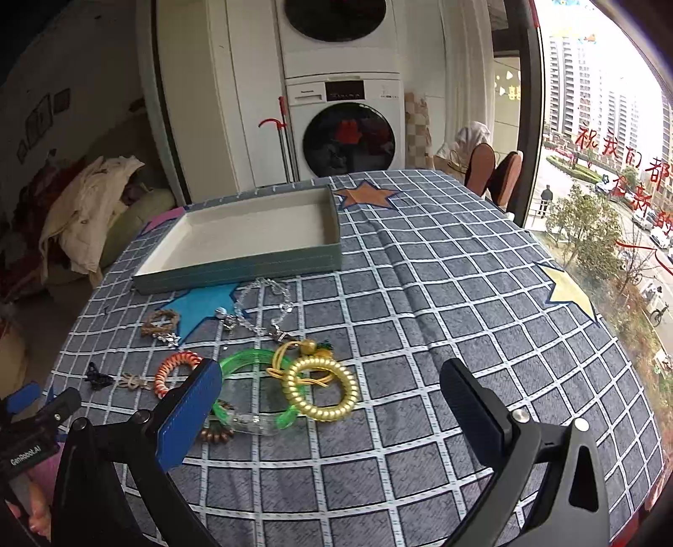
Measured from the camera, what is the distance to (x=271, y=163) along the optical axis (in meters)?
1.308

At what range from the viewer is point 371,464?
141 mm

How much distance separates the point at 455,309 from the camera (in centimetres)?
23.5

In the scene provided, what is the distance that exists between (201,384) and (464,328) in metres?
0.219

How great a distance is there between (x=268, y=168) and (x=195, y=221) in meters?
1.036

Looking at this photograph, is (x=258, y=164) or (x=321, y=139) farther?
(x=258, y=164)

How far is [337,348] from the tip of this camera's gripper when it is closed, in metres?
0.089

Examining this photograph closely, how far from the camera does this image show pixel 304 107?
107.3cm

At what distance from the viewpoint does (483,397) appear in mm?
70

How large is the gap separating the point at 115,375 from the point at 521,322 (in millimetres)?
440

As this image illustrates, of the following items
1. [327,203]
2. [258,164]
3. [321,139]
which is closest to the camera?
[327,203]

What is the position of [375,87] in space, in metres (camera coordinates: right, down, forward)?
(0.233, -1.010, 1.009)

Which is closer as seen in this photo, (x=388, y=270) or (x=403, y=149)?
(x=388, y=270)

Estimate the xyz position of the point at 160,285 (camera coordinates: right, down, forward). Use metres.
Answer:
(-0.226, -0.003, 0.293)

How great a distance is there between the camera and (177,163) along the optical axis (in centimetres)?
97.6

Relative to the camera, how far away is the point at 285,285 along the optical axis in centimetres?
28.6

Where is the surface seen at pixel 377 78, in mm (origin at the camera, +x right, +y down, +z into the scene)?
(242, -1051, 972)

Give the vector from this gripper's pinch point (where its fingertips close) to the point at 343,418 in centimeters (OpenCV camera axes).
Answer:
(0.9, 5.8, 4.1)

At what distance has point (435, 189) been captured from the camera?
476 millimetres

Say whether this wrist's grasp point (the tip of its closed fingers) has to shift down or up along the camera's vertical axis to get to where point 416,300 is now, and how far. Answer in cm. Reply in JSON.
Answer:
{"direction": "up", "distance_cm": 2.4}

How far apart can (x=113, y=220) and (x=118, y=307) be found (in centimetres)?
91.1

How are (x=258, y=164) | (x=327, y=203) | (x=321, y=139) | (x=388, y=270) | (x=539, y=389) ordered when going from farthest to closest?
(x=258, y=164)
(x=321, y=139)
(x=327, y=203)
(x=388, y=270)
(x=539, y=389)

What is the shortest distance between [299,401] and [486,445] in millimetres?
125

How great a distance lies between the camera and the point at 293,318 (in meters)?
0.249

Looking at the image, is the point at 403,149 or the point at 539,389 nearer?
the point at 539,389

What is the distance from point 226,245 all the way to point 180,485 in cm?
32.5

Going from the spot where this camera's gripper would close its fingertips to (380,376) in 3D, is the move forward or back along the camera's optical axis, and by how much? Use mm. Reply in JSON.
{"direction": "forward", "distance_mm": 64}
